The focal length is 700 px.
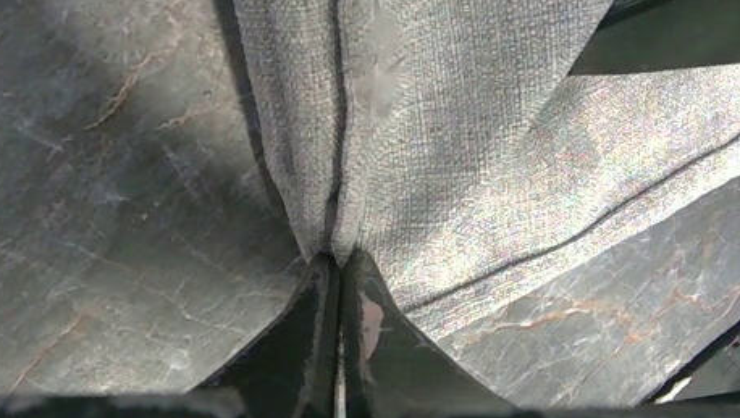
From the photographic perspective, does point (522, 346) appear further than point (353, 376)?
Yes

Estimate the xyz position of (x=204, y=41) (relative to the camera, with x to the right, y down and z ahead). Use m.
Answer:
(-0.028, -0.028, 0.115)

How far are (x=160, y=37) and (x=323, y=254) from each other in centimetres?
5.2

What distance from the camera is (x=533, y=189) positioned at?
0.170 m

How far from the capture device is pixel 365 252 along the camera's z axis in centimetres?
14.2

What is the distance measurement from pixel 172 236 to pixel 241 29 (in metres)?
0.041

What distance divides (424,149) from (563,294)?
0.287ft

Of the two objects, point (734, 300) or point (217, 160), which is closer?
point (217, 160)

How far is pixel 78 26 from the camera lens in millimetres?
104

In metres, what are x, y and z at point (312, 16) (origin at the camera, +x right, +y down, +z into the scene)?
(-0.009, -0.031, 0.112)

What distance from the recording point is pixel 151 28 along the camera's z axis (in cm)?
11.0

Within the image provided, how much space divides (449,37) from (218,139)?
47 mm

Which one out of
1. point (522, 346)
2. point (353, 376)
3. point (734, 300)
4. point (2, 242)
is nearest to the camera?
point (353, 376)

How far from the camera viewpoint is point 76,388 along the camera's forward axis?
0.135 m

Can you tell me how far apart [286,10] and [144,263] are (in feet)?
0.179

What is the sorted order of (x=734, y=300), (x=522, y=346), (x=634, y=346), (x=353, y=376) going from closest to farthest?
(x=353, y=376) → (x=522, y=346) → (x=634, y=346) → (x=734, y=300)

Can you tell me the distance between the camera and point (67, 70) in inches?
4.18

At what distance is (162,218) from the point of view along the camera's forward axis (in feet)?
0.416

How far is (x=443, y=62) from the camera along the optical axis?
13.4 centimetres

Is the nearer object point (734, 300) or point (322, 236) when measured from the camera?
point (322, 236)

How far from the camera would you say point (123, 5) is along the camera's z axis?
106 millimetres

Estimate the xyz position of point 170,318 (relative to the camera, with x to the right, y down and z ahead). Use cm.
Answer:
(-4.0, 2.2, 13.9)
